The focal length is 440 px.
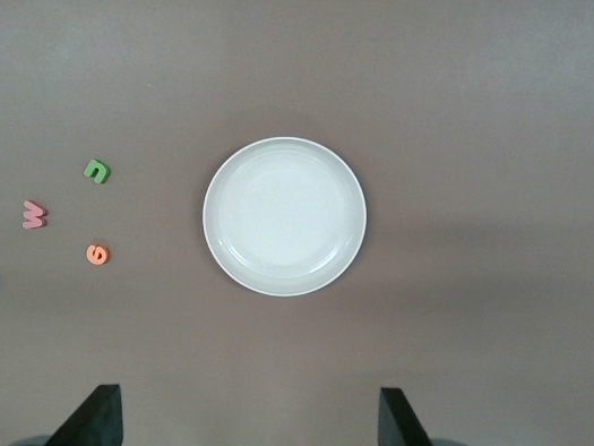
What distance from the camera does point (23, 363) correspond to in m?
0.59

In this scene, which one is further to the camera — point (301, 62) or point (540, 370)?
point (540, 370)

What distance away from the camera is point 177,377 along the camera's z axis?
23.85 inches

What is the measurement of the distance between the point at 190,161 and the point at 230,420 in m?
0.38

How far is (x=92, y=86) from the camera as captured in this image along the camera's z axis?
20.24 inches

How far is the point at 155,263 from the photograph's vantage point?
0.57 meters

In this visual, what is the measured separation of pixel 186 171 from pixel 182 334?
8.78 inches

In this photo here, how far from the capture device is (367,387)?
61.6cm

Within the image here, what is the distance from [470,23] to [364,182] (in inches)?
8.48

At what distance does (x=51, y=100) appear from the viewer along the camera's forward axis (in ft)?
1.69

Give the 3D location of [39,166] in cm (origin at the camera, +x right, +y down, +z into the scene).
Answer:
(-32.1, -7.0, 53.3)

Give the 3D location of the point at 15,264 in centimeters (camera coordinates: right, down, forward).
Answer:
(-37.2, 5.4, 56.0)

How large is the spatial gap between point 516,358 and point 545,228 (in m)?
0.19

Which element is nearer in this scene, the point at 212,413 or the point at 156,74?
the point at 156,74

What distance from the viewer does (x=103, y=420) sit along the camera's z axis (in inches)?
5.14

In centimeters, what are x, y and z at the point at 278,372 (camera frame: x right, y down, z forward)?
(-2.6, 21.1, 60.8)

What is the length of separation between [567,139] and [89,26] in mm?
584

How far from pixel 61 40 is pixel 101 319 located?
1.158 ft

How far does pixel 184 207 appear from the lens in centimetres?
55.1

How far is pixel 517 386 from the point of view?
0.62 metres

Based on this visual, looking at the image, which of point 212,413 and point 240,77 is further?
point 212,413
